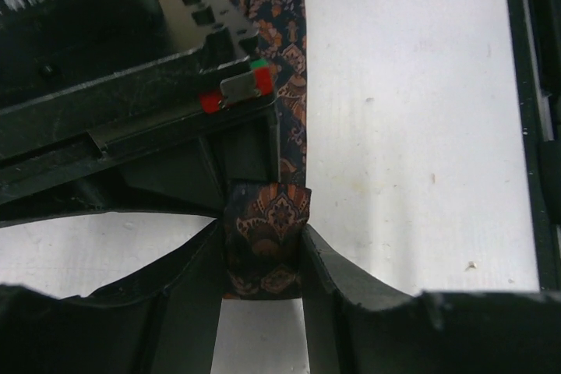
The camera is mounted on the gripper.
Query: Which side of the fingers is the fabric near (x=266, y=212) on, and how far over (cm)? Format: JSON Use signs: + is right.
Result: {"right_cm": 0.3}
